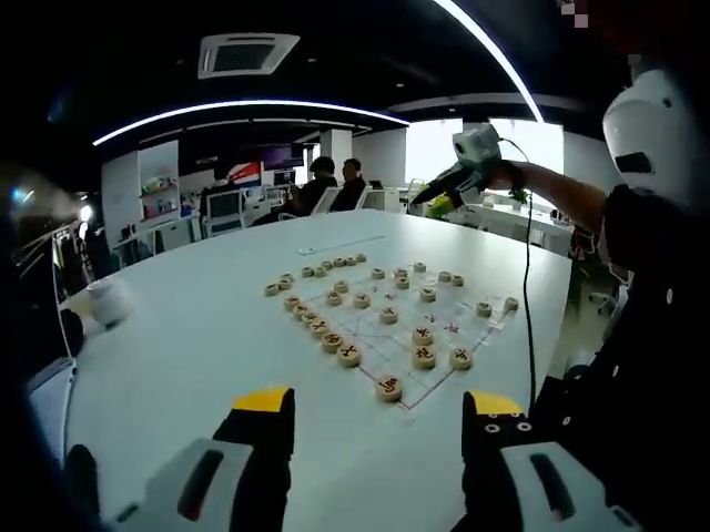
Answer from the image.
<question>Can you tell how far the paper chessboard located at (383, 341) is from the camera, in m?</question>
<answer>approximately 0.285 m</answer>
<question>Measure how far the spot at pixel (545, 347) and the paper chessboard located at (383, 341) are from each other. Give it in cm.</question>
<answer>approximately 23.1 cm</answer>
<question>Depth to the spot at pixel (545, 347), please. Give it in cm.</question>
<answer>approximately 25.3 cm</answer>
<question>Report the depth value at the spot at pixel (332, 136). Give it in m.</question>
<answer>approximately 5.258 m</answer>
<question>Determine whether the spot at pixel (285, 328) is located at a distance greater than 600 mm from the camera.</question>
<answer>nope</answer>
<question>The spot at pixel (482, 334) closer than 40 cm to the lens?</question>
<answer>yep</answer>
